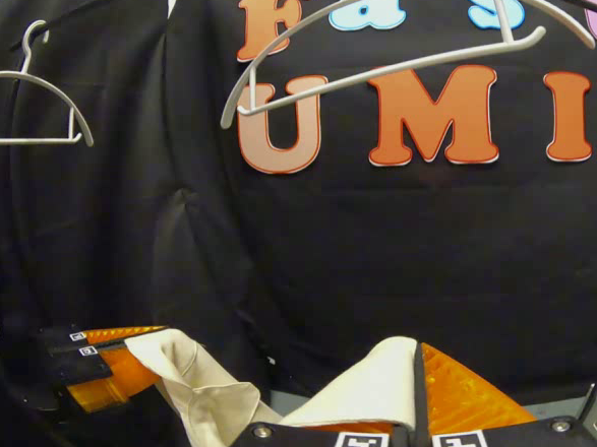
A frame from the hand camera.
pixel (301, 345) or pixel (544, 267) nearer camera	Pixel (544, 267).
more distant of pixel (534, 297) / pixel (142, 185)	Pixel (142, 185).
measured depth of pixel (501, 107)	76.7 cm.
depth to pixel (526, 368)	87.5 cm.
